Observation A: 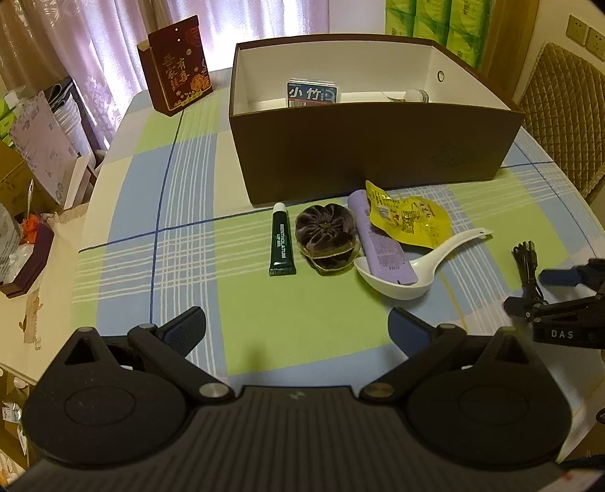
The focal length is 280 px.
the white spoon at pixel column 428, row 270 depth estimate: 23.7 centimeters
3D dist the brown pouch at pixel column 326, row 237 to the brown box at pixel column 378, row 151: 10.5 centimeters
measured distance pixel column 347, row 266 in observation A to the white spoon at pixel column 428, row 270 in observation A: 7.6 centimeters
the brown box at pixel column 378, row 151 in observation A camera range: 26.7 centimeters
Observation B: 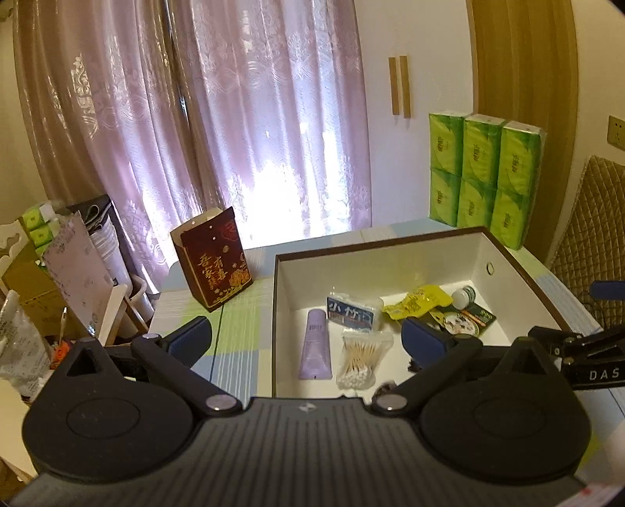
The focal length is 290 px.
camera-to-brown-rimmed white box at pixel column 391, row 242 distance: 41.9 centimeters
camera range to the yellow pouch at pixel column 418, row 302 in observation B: 41.0 centimeters
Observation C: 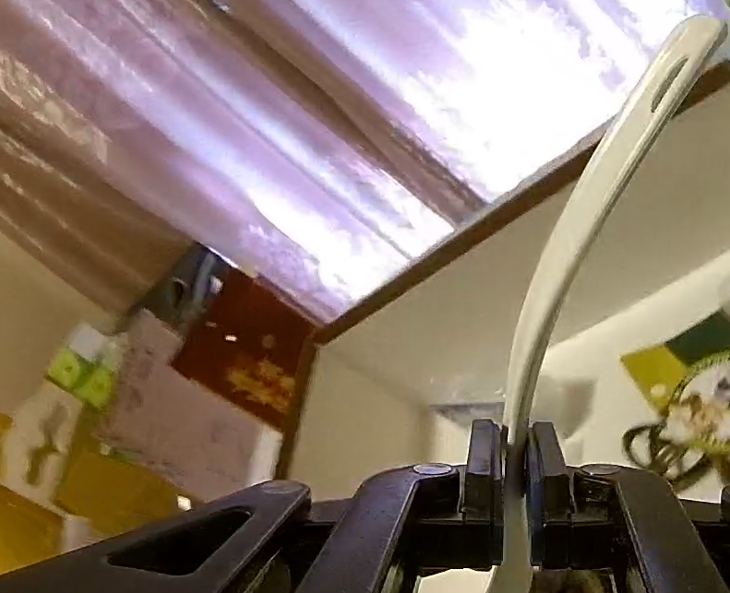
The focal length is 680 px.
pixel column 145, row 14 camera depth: 136.7 centimeters
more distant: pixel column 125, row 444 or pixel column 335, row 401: pixel column 125, row 444
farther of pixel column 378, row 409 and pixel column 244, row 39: pixel column 244, row 39
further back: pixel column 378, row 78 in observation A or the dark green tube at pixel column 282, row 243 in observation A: pixel column 378, row 78 in observation A
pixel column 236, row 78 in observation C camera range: 144.7 centimeters
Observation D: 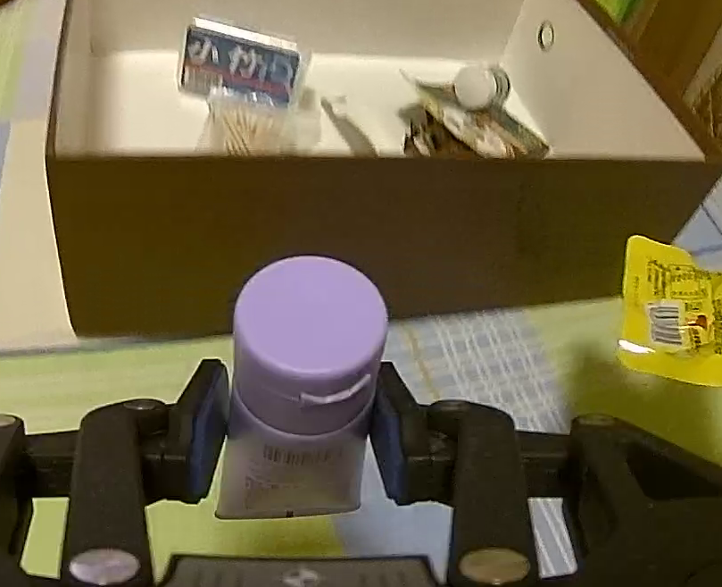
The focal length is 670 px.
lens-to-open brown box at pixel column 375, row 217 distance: 27.9 centimeters
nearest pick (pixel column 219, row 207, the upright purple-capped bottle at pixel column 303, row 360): the upright purple-capped bottle at pixel column 303, row 360
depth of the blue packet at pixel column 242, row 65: 40.1 centimeters
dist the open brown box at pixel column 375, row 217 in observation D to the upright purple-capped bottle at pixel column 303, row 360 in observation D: 17.8 centimeters
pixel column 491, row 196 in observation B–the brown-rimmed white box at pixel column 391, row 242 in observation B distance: 29.6 centimeters
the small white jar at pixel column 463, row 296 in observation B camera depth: 40.3 centimeters
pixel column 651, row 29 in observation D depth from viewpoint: 91.6 centimeters
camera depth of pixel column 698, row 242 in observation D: 46.5 centimeters
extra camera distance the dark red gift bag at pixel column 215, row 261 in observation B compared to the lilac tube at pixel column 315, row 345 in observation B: 6.4 centimeters
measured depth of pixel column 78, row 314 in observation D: 28.8 centimeters
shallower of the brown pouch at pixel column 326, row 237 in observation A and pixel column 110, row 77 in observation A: the brown pouch at pixel column 326, row 237 in observation A
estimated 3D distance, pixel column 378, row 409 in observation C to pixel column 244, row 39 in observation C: 110.2 centimeters
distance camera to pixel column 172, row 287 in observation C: 161.6 centimeters
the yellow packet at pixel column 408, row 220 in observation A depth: 26.8 centimeters
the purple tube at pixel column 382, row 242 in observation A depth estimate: 25.0 centimeters
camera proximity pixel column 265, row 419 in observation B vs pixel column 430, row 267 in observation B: pixel column 265, row 419 in observation B
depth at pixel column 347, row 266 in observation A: 25.5 centimeters
